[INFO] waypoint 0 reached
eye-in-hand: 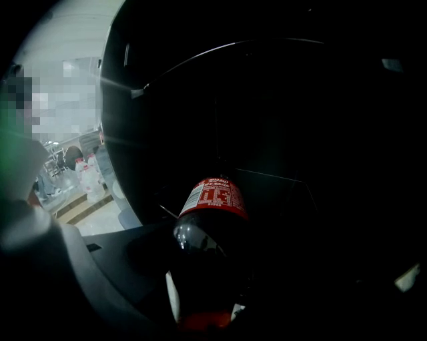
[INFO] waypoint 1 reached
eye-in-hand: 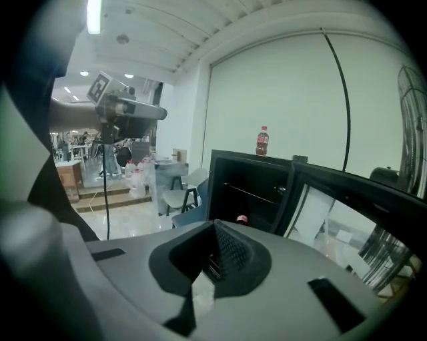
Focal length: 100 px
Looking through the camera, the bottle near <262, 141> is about 479 mm away.
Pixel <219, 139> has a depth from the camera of 1360 mm.
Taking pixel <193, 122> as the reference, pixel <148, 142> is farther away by 933 mm.
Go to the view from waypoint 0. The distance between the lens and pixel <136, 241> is 62 mm.
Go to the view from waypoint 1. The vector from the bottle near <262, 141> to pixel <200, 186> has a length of 782 mm.
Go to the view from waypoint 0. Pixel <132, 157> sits 144 mm from the camera.
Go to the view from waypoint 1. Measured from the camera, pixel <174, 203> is 1046 mm away.
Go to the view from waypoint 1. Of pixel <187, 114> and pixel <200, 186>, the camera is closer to pixel <200, 186>.
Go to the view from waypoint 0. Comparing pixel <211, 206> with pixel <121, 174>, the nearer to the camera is pixel <211, 206>.
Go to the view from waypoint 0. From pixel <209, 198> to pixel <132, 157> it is 150 mm.
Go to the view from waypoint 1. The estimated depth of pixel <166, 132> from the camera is 2331 mm.
